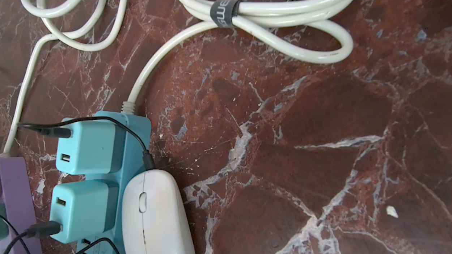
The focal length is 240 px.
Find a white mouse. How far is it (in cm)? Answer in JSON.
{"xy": [157, 238], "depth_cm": 20.1}
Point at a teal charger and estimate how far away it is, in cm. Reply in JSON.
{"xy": [85, 202], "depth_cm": 19.9}
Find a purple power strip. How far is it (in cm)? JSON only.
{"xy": [17, 200], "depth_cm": 32.2}
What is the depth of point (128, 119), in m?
0.231
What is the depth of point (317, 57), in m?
0.166
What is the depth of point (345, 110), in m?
0.178
